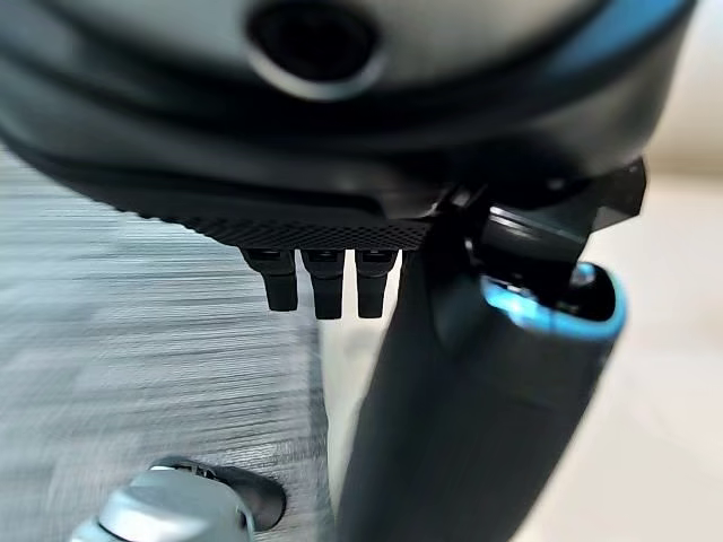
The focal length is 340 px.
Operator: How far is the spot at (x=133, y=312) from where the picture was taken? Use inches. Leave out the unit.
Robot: 25.4
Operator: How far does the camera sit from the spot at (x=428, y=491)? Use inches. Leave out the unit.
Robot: 2.8
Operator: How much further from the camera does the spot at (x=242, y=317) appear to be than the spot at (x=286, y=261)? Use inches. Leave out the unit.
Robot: 20.5
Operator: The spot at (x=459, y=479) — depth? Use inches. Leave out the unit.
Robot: 2.7
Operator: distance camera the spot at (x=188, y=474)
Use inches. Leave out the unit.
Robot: 12.4
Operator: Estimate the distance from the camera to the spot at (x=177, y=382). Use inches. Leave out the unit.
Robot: 22.5
